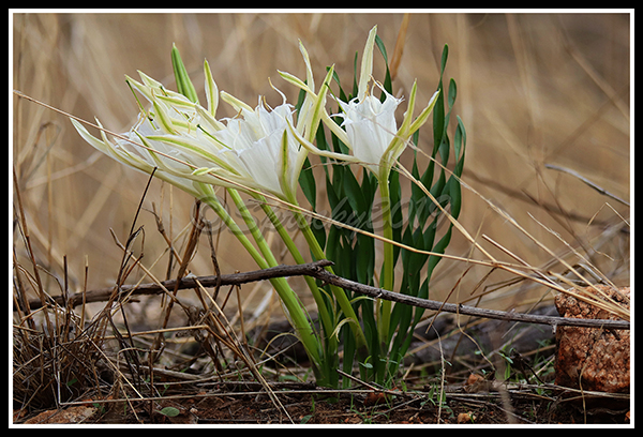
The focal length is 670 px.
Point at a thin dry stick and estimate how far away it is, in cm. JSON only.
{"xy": [346, 285], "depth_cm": 59.4}
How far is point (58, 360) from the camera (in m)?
0.63
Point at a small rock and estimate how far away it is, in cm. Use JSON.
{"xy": [593, 346], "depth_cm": 62.9}
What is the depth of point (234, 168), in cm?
59.1
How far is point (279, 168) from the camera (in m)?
0.59
